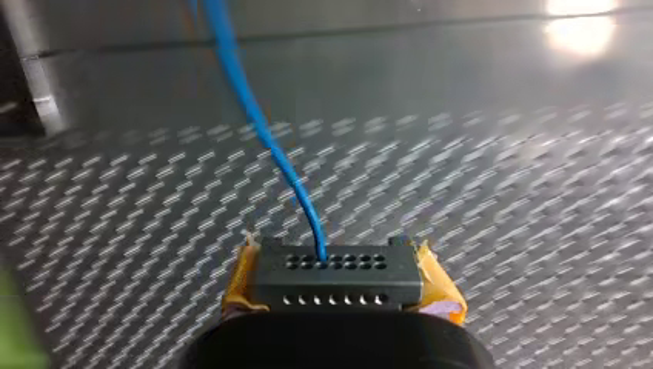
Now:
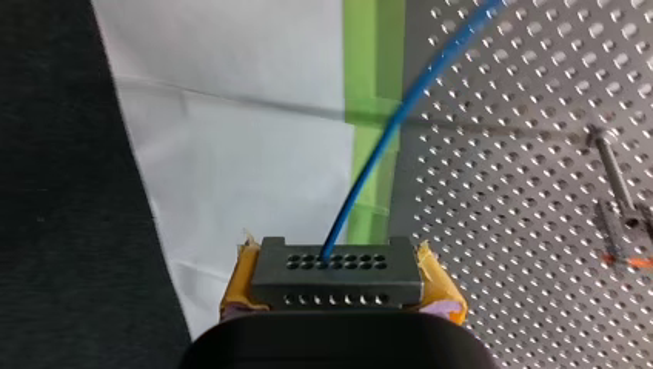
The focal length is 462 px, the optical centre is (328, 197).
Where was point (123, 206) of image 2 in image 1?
out of view
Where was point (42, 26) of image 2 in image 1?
out of view
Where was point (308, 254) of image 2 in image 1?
on the gripper
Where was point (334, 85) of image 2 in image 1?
out of view
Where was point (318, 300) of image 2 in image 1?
moved
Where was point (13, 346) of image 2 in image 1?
out of view
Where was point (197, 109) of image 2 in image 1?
out of view
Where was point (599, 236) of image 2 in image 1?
out of view
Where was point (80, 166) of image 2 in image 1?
out of view
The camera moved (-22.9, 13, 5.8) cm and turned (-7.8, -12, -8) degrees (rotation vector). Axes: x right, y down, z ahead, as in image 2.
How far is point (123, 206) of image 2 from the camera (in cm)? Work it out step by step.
Match in image 1: out of view, so can't triangulate
Estimated depth ≈ 55.6 cm
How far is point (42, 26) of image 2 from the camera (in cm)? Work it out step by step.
Match in image 1: out of view, so can't triangulate
Estimated depth ≈ 44.5 cm
